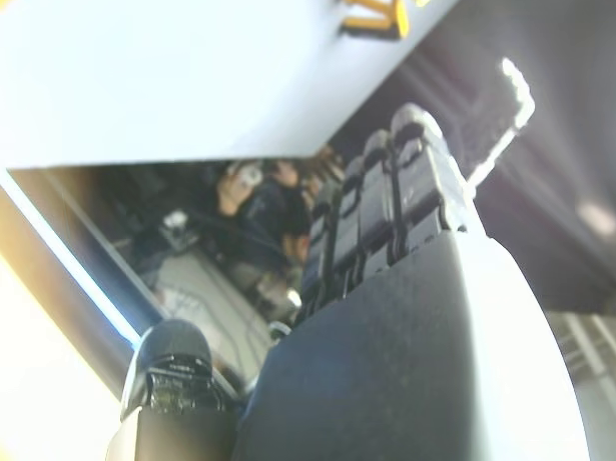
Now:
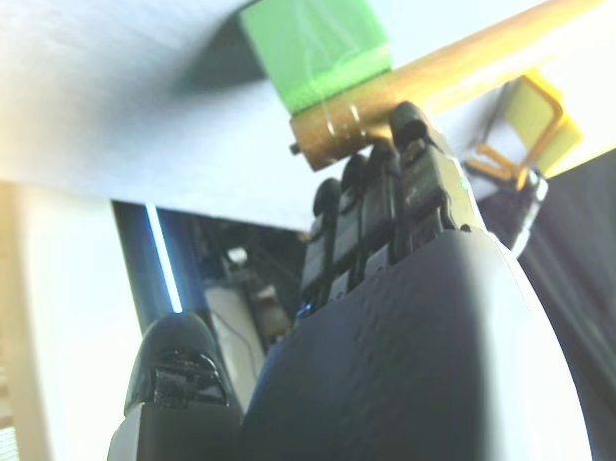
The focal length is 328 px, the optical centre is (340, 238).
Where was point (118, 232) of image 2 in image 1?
out of view
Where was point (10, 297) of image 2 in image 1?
out of view
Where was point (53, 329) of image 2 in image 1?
out of view
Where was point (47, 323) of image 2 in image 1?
out of view
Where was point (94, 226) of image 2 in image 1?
out of view
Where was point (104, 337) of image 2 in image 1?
out of view
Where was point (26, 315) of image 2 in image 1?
out of view
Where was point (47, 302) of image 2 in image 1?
out of view
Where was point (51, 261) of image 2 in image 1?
out of view
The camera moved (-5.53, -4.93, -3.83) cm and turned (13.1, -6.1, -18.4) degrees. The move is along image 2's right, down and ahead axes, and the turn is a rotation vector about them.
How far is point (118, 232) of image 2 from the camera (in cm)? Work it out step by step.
Match in image 1: out of view, so can't triangulate
Depth ≈ 39.7 cm
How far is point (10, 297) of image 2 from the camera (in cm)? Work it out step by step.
Match in image 1: out of view, so can't triangulate
Depth ≈ 35.7 cm
